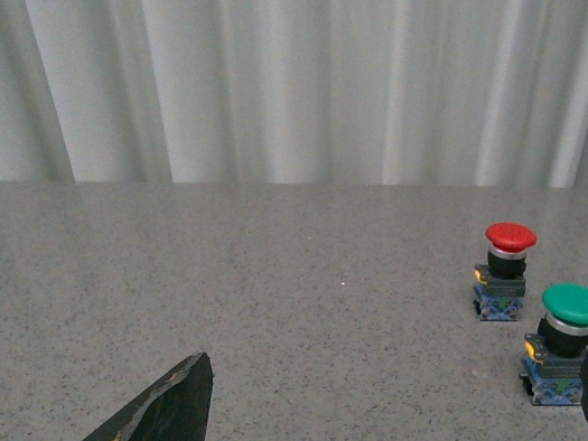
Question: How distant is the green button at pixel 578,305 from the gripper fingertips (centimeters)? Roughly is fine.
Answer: 20 centimeters.

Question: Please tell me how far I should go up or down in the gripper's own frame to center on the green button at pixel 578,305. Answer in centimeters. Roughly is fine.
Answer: 8 centimeters down.

